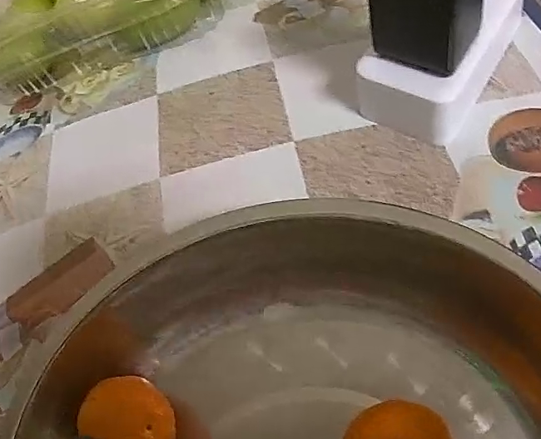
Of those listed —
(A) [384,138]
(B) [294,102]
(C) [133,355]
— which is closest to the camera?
(C) [133,355]

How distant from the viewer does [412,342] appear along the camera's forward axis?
6.92 inches

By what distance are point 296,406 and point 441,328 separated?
0.060 m

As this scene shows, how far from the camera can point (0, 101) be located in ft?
1.054

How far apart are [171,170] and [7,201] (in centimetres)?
10.3

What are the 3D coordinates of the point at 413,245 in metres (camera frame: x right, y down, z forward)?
(0.049, 0.008, 0.170)

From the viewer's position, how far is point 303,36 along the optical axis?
0.277 meters

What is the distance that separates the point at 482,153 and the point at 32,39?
26.1cm

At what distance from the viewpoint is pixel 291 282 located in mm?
190

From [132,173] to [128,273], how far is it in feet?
0.269

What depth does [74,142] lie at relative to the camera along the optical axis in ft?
0.898

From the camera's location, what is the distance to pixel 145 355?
18.9 centimetres

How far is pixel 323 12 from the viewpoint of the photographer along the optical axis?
286mm

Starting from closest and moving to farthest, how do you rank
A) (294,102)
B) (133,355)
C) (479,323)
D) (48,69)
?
(479,323), (133,355), (294,102), (48,69)

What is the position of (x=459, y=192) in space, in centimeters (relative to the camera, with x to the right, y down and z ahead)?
(8.0, -1.3, 20.8)

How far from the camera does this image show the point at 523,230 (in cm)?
19.1

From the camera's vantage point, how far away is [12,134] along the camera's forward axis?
0.966ft

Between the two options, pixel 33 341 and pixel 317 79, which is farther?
pixel 317 79

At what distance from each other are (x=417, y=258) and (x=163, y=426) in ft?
0.349

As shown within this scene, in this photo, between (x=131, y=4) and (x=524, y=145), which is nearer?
(x=524, y=145)

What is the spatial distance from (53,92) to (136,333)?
0.195m

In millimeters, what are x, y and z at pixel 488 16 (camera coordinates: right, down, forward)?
(102, -103, 219)

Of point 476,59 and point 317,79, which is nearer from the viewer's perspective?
point 476,59
